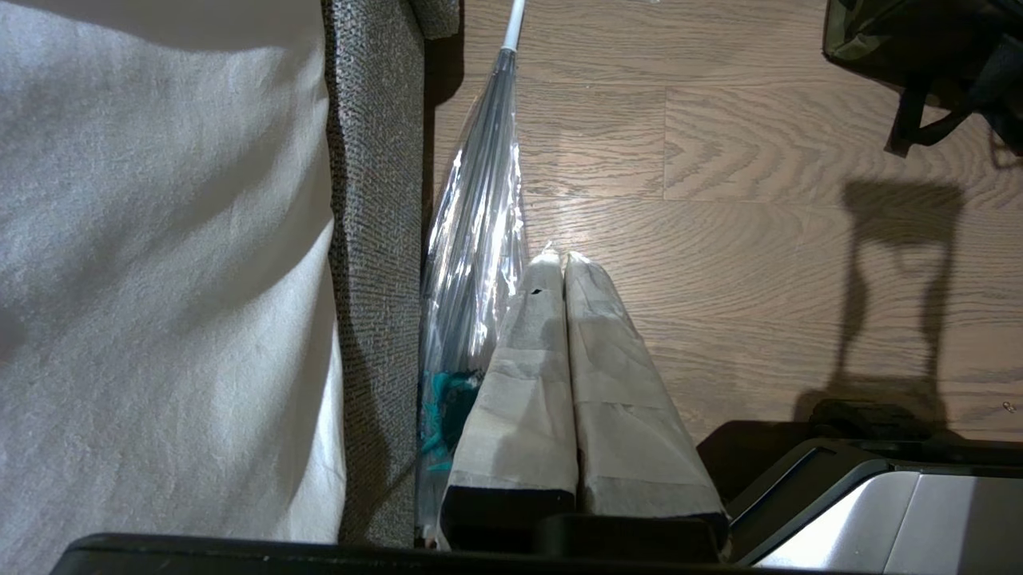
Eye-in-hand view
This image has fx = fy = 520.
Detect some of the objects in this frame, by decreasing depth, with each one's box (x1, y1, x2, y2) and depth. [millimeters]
clear plastic umbrella: [416, 0, 526, 541], 554 mm
dark green bag: [823, 0, 1023, 157], 496 mm
gray fabric sofa: [323, 0, 460, 546], 319 mm
white blanket: [0, 0, 345, 574], 151 mm

